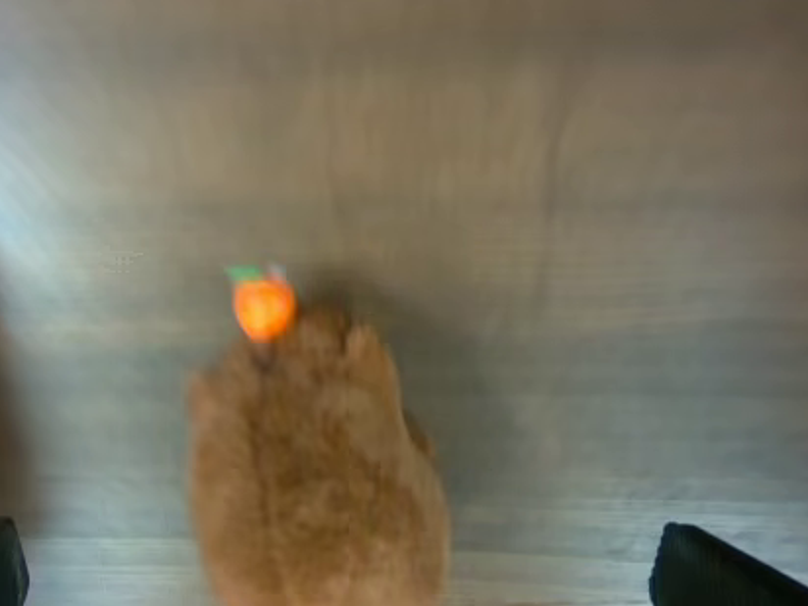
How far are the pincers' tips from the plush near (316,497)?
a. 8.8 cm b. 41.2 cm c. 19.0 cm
a

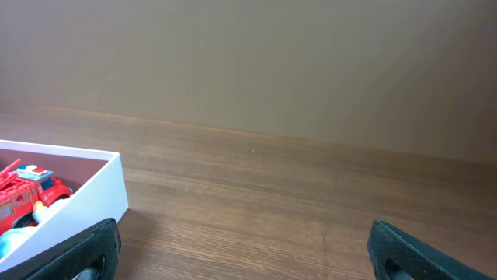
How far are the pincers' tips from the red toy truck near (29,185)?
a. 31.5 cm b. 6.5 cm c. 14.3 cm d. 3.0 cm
a

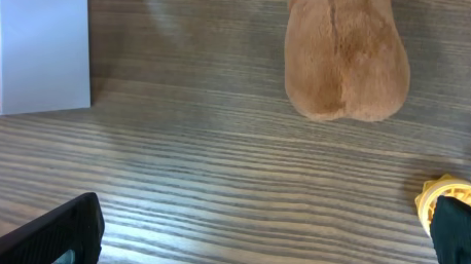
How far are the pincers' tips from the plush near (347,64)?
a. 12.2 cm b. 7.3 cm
a

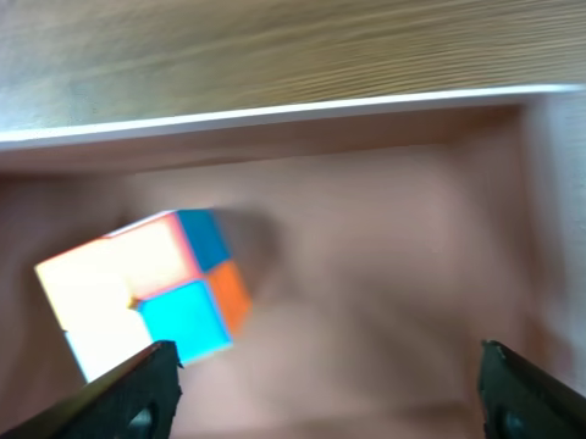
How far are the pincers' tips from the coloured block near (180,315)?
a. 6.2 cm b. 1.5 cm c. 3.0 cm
a

